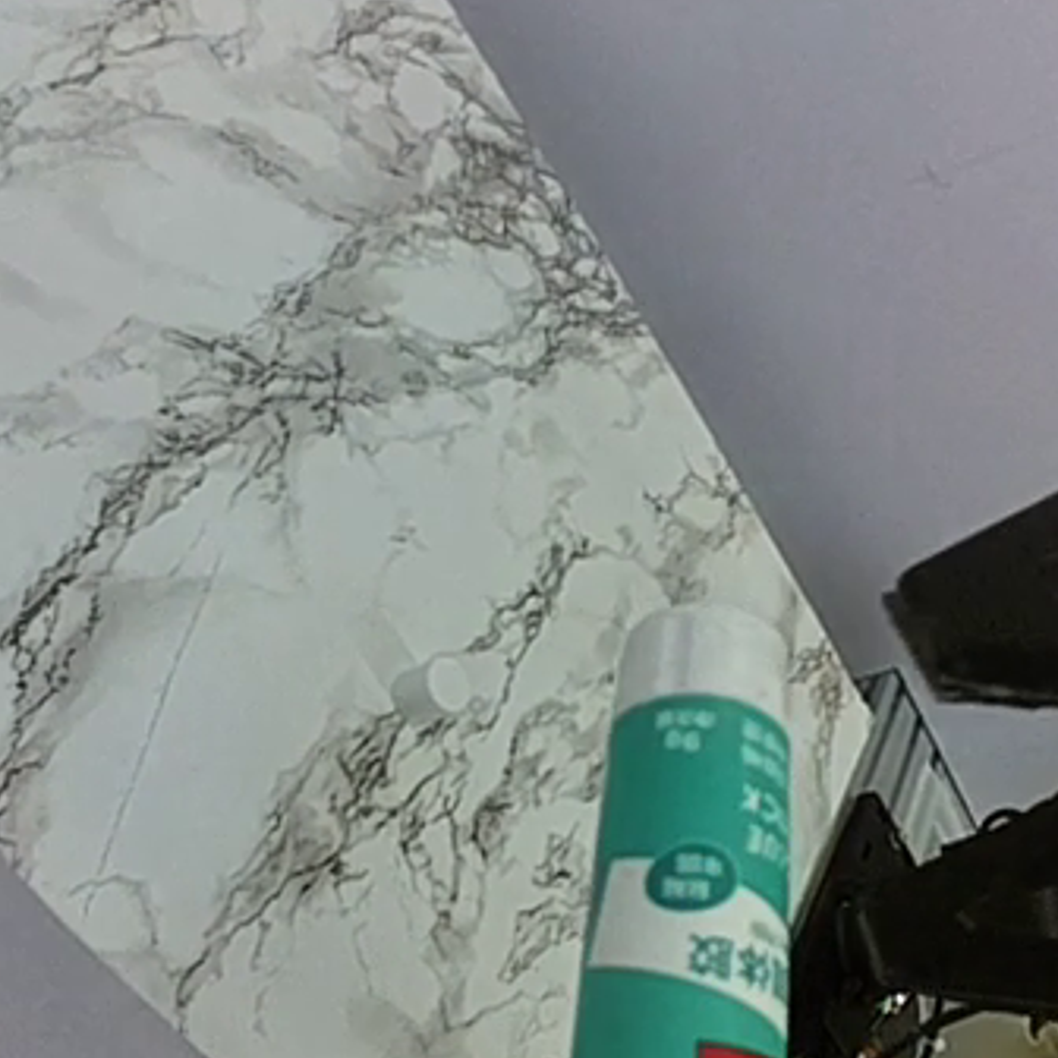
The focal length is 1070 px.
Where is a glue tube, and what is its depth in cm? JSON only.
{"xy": [681, 1031], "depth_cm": 8.2}
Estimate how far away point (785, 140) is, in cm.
57.3
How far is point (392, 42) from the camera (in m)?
0.483
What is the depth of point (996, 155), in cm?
53.3
